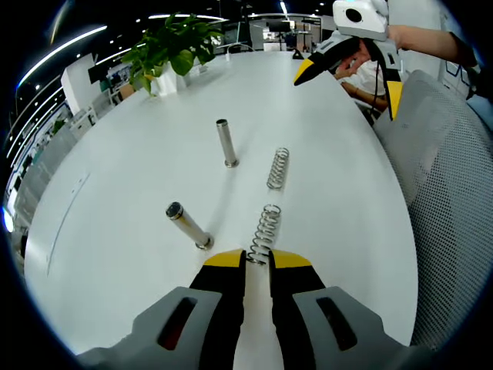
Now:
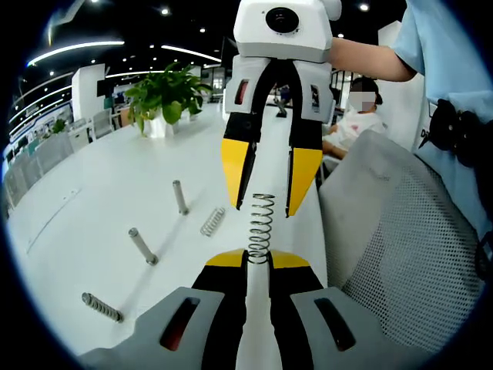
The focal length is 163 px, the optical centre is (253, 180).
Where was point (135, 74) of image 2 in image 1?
[126, 51]
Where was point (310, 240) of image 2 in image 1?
[387, 184]
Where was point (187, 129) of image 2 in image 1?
[200, 80]
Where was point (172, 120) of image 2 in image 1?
[184, 70]
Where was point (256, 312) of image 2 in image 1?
[360, 280]
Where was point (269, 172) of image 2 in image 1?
[316, 108]
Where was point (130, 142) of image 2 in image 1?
[138, 108]
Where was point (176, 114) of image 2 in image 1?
[188, 63]
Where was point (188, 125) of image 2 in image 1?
[199, 77]
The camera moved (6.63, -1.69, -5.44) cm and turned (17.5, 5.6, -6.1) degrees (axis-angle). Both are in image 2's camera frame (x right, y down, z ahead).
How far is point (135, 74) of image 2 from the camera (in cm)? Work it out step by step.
Match in image 1: (126, 51)
Lens distortion: too large to triangulate
Depth by eye ≈ 390.7 cm
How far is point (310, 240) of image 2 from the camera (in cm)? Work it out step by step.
Match in image 1: (387, 184)
Lens distortion: too large to triangulate
Depth by eye ≈ 20.9 cm
